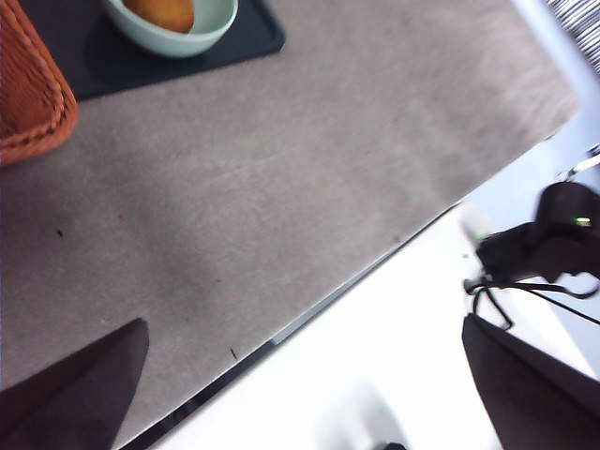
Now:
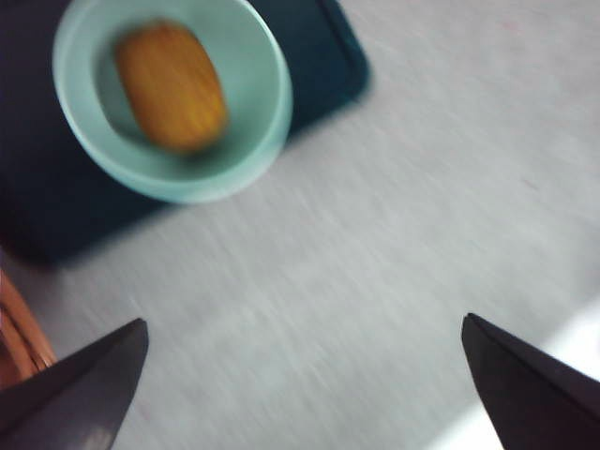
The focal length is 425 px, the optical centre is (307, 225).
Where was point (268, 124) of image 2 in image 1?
[224, 20]
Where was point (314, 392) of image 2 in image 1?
[257, 226]
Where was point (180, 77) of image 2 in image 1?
out of view
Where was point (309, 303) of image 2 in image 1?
[250, 163]
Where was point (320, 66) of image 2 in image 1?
[251, 22]
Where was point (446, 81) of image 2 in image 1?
[332, 52]
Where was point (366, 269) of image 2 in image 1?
[290, 149]
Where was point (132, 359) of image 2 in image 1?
on the gripper
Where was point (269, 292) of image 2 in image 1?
[220, 150]
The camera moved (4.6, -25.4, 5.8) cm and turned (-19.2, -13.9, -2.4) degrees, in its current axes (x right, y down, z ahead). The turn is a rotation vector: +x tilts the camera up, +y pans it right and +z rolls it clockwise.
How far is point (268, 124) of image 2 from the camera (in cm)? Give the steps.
Same point in image 1: (224, 20)
Lens distortion: small
Corrected for the turn = (224, 20) rotated by (19.2, 13.9, 2.4) degrees = (335, -195)
Parallax in y = -195 - 124 = -319 px
Pixels from centre = -195 - 225 = -420 px
Depth = (focal length * move down - pixels from centre * move ahead) / parallax = (425 * (-25.4) - (-420) * 5.8) / (-319) = (-10795 - (-2436)) / (-319) = -8359 / (-319) = 26.2 cm
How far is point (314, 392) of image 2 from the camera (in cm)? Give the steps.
Same point in image 1: (257, 226)
Lens distortion: small
Corrected for the turn = (257, 226) rotated by (19.2, 13.9, 2.4) degrees = (365, 77)
Parallax in y = 77 - 392 = -315 px
Pixels from centre = 77 - 225 = -148 px
Depth = (focal length * move down - pixels from centre * move ahead) / parallax = (425 * (-25.4) - (-148) * 5.8) / (-315) = (-10795 - (-858.4)) / (-315) = -9936.6 / (-315) = 31.5 cm
